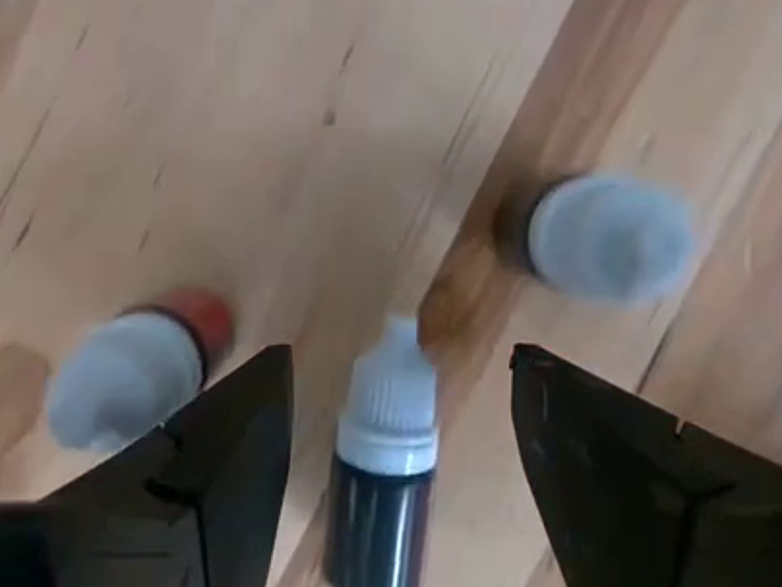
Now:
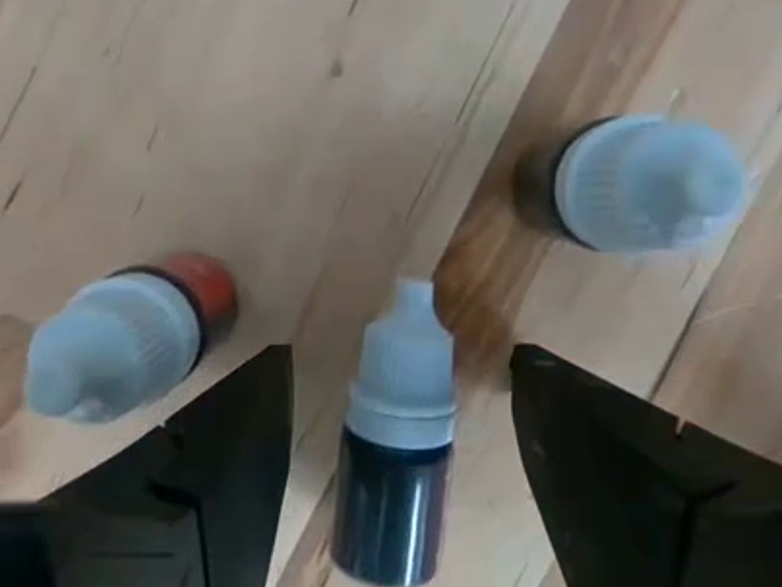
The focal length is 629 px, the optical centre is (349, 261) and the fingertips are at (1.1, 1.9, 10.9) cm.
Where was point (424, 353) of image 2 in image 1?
[408, 386]
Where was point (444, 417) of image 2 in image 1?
[426, 444]
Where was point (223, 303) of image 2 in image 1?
[223, 336]
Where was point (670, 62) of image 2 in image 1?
[638, 113]
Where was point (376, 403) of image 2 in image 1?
[363, 432]
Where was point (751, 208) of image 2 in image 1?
[712, 249]
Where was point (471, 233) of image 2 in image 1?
[455, 268]
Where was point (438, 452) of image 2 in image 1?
[421, 477]
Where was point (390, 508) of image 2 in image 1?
[376, 528]
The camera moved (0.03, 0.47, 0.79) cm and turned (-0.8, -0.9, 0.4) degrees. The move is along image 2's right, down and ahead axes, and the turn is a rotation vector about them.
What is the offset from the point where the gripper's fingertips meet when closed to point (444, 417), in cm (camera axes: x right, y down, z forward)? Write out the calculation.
Match in image 1: (426, 444)
Lens distortion: small
Corrected for the turn = (426, 444) rotated by (0.8, 0.9, -0.4) degrees = (437, 434)
Shift in y = 434 − 417 = 17 px
Pixels from centre = 434 − 261 = 173 px
Depth = (focal length × move down − pixels from centre × move ahead) / shift = (629 × 0.47 − 173 × 0.79) / 17 = (295.63 − 136.67) / 17 = 158.96 / 17 = 9.4 cm
Right of the camera = (x − centre x) × depth / focal length = (444 − 349) × 9.4 / 629 = 1.4 cm
Down from the camera = (y − centre y) × depth / focal length = (417 − 261) × 9.4 / 629 = 2.3 cm
Offset = (right, down, depth) − fingertips = (1.4, 2.3, 9.4) − (1.1, 1.9, 10.9) = (0.3, 0.4, -1.5) cm
Between the fingers? yes
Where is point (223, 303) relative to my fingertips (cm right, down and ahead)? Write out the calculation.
Match in image 1: (223, 336)
Lens distortion: small
Corrected for the turn = (223, 336) rotated by (0.8, 0.9, -0.4) degrees = (234, 328)
Shift in y = 328 − 303 = 25 px
Pixels from centre = 328 − 261 = 67 px
Depth = (focal length × move down − pixels from centre × move ahead) / shift = (629 × 0.47 − 67 × 0.79) / 25 = (295.63 − 52.93) / 25 = 242.7 / 25 = 9.7 cm
Right of the camera = (x − centre x) × depth / focal length = (223 − 349) × 9.7 / 629 = -1.9 cm
Down from the camera = (y − centre y) × depth / focal length = (303 − 261) × 9.7 / 629 = 0.6 cm
Offset = (right, down, depth) − fingertips = (-1.9, 0.6, 9.7) − (1.1, 1.9, 10.9) = (-3.0, -1.3, -1.2) cm
Between the fingers? maybe
